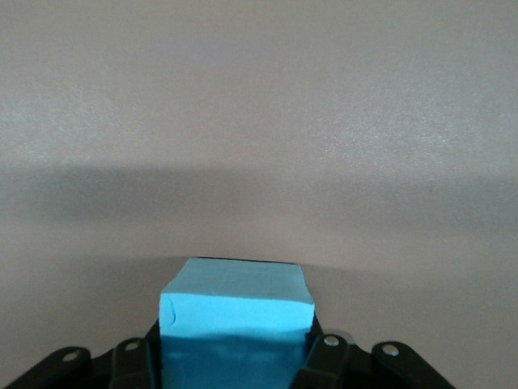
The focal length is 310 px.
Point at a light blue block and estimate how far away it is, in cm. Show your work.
Position in the image: (236, 318)
Opposite edges: (159, 323), (312, 323)
Size in pixels = 312 - 159 = 153 px
Real size ≈ 6.0 cm
Depth = focal length × real size / size in pixels = 310 × 6.0 / 153 = 12.2 cm
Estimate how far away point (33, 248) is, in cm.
17.9
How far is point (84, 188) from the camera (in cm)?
17.5
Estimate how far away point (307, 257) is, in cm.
17.9
